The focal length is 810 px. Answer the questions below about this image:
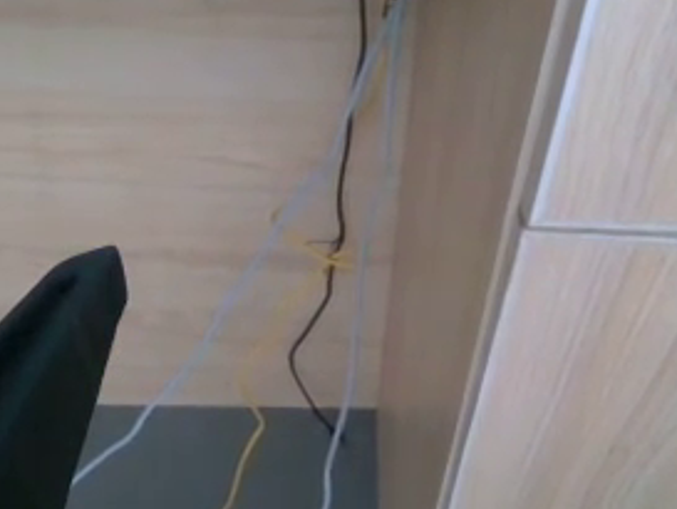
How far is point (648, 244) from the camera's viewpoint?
0.347 meters

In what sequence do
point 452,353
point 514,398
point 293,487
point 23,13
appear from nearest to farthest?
point 514,398, point 452,353, point 23,13, point 293,487

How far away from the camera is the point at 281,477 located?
1184 mm

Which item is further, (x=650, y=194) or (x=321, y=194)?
(x=321, y=194)

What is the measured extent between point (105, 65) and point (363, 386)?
57.7 centimetres

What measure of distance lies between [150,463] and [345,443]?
0.923ft

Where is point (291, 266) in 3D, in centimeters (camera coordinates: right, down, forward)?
(-5.7, 2.0, 107.5)

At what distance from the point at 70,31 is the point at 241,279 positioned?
36.7 cm

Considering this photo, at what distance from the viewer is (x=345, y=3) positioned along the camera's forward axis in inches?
32.85

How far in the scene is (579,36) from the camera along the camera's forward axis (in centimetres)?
28.1

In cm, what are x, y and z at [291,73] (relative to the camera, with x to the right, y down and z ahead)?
(-4.6, -18.4, 89.1)

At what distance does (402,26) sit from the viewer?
81.4 centimetres

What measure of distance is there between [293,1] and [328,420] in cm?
64.1

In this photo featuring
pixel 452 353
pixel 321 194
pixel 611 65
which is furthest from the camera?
pixel 321 194

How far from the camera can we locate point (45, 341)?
10.9 cm

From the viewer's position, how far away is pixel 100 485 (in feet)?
3.877

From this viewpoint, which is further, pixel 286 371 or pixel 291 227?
pixel 286 371

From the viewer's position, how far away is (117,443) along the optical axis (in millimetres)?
1225

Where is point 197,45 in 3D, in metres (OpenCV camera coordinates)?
(-0.140, -0.207, 0.877)

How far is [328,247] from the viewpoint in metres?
1.052

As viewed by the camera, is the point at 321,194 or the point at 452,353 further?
the point at 321,194

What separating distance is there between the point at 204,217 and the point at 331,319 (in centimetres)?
22.7

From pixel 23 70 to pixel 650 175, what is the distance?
751mm
